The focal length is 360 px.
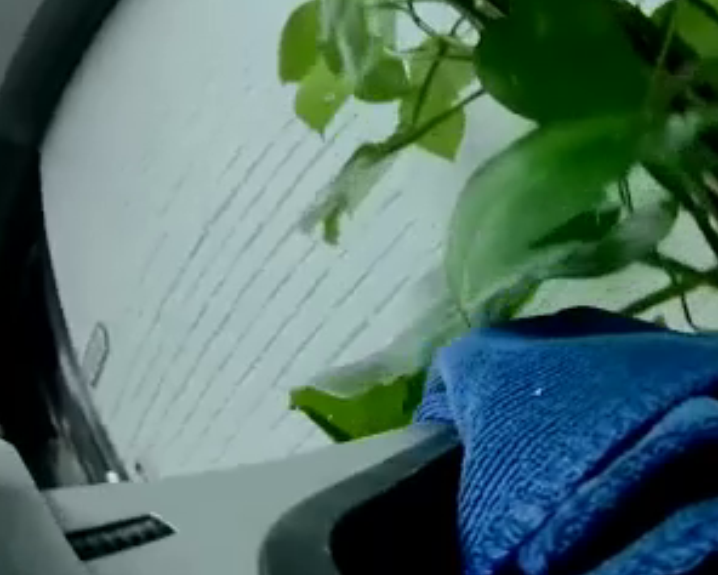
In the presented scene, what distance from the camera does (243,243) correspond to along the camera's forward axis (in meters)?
0.93

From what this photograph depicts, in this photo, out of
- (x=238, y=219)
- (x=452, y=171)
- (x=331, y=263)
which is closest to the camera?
(x=452, y=171)

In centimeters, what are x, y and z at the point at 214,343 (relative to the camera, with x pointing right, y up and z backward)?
(-36.9, -14.3, -99.8)

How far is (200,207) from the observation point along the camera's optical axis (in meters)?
1.02

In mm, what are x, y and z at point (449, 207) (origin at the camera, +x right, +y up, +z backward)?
(161, 146, -654)

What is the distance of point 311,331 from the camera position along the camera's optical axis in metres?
0.83

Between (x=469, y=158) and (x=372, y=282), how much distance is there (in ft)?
1.00

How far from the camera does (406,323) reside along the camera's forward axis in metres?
0.71

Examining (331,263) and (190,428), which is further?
(190,428)

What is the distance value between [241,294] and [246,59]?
0.63m

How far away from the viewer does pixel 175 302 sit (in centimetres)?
108.4

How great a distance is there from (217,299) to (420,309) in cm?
55.4

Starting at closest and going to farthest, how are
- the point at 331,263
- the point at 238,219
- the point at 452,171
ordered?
the point at 452,171 → the point at 331,263 → the point at 238,219

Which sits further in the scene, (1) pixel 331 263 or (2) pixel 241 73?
(2) pixel 241 73

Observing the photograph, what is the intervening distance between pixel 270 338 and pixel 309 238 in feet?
0.81

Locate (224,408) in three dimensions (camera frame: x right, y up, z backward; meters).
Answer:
(-0.353, -0.308, -0.996)

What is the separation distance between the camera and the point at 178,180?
108.2 centimetres

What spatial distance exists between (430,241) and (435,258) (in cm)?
3.3

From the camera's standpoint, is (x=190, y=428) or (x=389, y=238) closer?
(x=389, y=238)

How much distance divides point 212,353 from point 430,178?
71.2 centimetres

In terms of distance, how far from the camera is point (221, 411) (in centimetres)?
100.2

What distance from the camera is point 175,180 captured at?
108.9 centimetres

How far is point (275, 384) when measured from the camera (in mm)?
893
